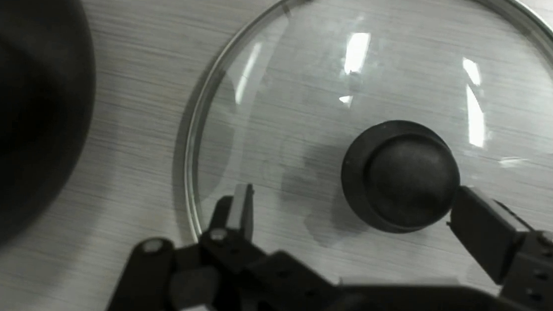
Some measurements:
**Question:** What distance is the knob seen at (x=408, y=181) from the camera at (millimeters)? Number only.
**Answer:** 176

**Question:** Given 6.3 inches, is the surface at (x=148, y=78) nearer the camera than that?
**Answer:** No

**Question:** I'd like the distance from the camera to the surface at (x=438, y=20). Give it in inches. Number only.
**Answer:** 9

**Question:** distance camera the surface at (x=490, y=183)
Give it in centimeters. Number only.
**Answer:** 23

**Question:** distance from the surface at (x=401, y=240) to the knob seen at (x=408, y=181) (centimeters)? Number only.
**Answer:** 7

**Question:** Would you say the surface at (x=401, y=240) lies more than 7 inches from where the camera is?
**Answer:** Yes

